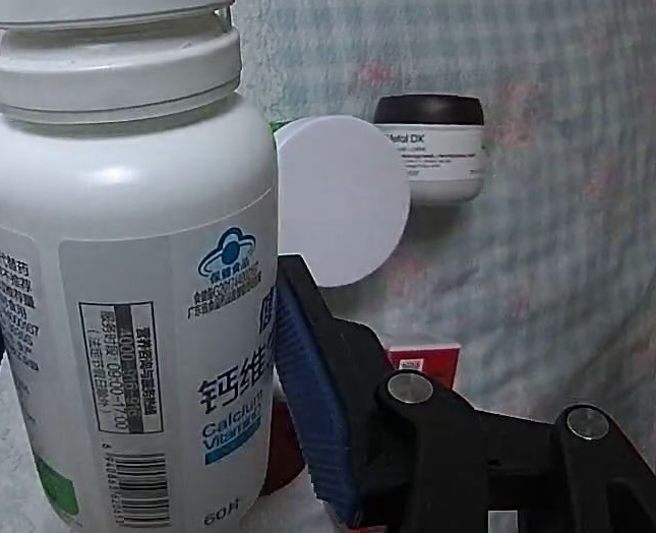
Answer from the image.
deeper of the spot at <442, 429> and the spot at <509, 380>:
spot at <509, 380>
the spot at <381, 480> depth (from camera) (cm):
7.6
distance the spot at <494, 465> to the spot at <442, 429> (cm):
1.0
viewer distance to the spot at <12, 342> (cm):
9.5
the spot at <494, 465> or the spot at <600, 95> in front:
spot at <494, 465>
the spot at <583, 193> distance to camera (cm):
41.8
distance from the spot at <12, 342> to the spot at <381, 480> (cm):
6.3
